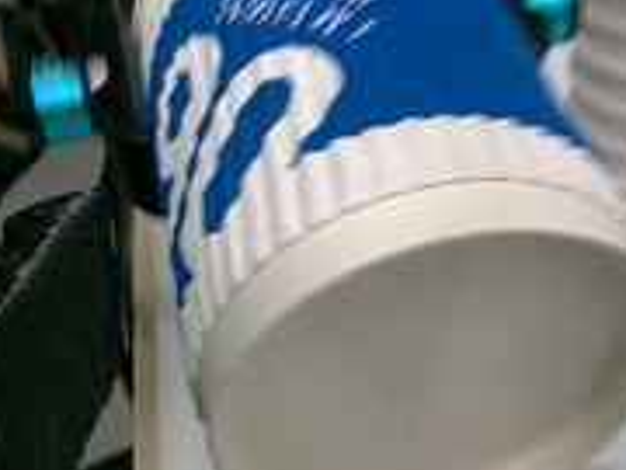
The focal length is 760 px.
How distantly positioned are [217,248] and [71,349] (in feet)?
0.069

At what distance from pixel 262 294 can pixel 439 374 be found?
0.028m

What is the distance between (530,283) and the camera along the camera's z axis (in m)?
0.090

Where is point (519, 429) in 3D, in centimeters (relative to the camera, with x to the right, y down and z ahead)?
(3.1, 2.9, 11.0)

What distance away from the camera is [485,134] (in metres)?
0.088

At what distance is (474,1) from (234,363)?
6.3cm

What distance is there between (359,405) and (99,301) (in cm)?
3.7

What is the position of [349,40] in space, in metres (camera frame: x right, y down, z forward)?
(0.005, -0.025, 0.100)

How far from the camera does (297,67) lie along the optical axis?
0.324 ft

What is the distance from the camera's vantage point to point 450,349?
95mm

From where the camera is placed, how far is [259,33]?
10.6 cm

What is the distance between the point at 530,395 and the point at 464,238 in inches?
1.39

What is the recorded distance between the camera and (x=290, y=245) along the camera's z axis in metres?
0.084

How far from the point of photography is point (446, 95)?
0.092 m

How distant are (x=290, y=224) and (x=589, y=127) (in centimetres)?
21.7

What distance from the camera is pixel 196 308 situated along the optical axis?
0.307 feet

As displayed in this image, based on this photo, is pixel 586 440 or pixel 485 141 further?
pixel 586 440

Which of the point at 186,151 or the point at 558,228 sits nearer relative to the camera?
the point at 558,228

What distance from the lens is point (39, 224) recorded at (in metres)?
0.093

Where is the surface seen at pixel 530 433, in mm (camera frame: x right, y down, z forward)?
(32, 30, 111)

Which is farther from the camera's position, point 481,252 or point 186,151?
point 186,151
